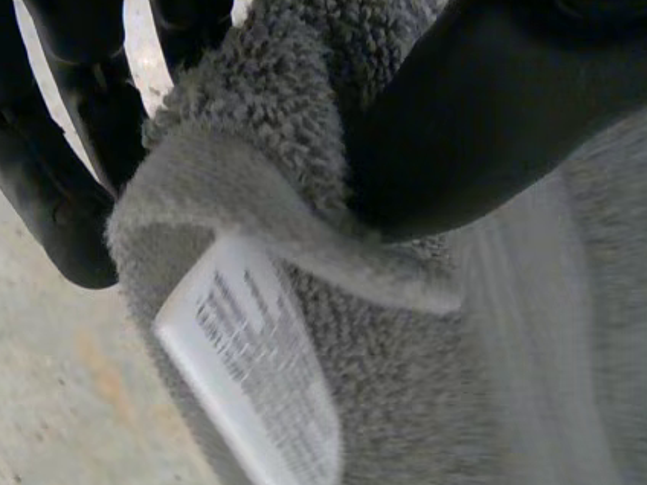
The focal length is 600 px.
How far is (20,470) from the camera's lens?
506 mm

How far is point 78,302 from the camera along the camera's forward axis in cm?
54.1

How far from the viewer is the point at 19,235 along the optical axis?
1.824 feet

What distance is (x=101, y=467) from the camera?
504mm

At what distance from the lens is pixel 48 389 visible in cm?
52.3
